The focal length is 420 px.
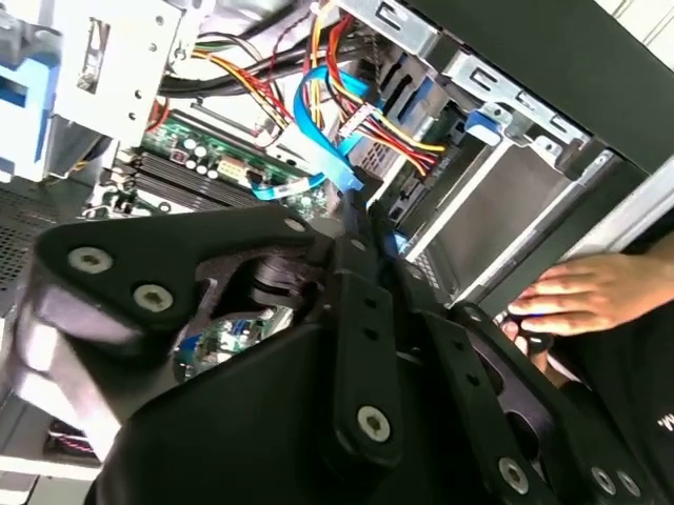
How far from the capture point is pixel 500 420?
0.257 ft

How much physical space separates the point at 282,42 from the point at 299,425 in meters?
0.298

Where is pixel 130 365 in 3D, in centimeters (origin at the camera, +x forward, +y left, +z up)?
(7.0, 3.5, -1.9)

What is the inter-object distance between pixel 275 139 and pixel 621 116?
0.234 m

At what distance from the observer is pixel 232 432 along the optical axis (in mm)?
61

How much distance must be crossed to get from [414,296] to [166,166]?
0.928 feet

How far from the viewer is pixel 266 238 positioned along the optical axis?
102 mm

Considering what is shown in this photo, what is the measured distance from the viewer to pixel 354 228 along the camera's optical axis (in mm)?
137

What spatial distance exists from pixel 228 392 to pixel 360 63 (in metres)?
0.276

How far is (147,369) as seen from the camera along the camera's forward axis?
7.1cm

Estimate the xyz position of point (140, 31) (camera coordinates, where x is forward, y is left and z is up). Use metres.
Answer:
(0.153, 0.072, 0.081)

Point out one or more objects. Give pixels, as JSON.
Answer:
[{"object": "thin blue cable", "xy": [312, 127]}]

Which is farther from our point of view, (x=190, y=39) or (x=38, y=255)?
(x=190, y=39)

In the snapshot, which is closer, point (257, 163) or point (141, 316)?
point (141, 316)

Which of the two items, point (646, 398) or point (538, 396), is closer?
point (538, 396)

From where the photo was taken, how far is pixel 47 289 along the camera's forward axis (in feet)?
0.212

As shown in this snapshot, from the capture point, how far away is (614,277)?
0.441 m

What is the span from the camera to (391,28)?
15.6 cm
